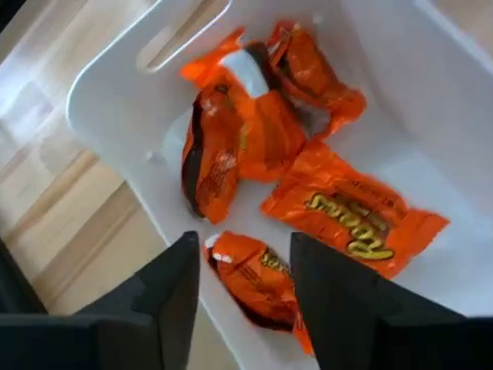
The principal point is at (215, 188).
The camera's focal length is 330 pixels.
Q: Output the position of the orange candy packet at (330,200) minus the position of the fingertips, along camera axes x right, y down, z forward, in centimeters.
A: (4.6, -1.3, 5.2)
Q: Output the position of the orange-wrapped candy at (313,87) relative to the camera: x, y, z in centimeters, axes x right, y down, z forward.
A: (5.3, -5.4, 18.0)
